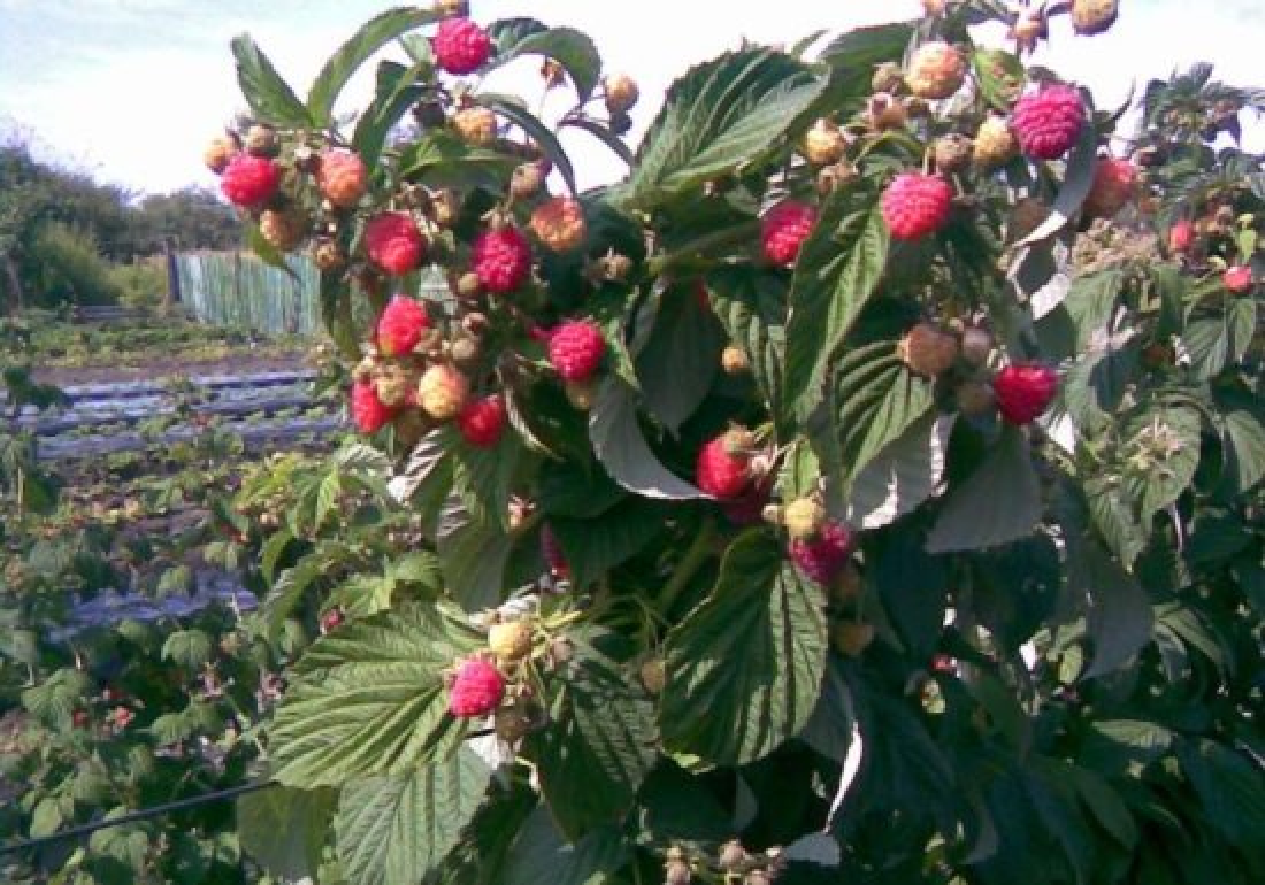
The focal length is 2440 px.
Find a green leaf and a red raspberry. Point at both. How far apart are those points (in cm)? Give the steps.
Green leaf: at (831, 290), depth ≈ 68.4 cm
Red raspberry: at (1049, 120), depth ≈ 66.9 cm
Offset across the image ≈ 7.4 cm
Depth offset = 68.4 - 66.9 = 1.5 cm
Distance = sqrt(offset across the image^2 + depth offset^2) = sqrt(7.4^2 + 1.5^2) = 7.6 cm
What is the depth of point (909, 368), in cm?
69.5
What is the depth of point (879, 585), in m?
0.758
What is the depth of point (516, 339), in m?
0.723
